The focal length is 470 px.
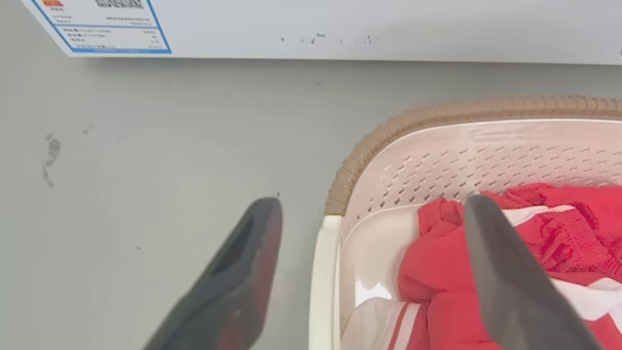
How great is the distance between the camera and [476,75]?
0.421 metres

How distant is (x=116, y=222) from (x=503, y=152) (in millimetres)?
297

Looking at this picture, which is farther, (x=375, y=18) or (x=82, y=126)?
(x=82, y=126)

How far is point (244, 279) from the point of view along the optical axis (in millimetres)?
85

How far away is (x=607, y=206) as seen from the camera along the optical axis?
1.077ft

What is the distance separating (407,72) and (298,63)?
0.324 feet

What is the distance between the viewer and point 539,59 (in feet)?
1.306

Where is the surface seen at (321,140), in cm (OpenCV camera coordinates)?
(1.0, -3.0, 40.7)

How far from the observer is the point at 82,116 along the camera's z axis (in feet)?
1.346

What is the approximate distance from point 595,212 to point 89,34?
0.397 m

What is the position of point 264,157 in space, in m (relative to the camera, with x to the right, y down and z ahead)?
(-0.038, -0.015, 0.402)

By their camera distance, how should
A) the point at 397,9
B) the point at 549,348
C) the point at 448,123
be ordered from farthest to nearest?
the point at 397,9 → the point at 448,123 → the point at 549,348

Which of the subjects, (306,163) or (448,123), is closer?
(448,123)

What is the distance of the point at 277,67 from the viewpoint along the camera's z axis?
423 mm

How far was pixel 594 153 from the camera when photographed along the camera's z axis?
299 mm

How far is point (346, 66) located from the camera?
16.67 inches

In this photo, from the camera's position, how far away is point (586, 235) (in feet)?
1.019

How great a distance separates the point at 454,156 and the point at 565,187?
0.113 m

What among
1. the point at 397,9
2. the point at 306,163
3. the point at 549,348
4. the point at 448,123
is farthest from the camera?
the point at 306,163

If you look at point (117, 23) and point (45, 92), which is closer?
point (117, 23)

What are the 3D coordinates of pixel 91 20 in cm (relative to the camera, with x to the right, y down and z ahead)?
(-14.7, -10.5, 34.0)

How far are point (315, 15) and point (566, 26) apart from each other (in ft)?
0.650

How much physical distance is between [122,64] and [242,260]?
0.380m
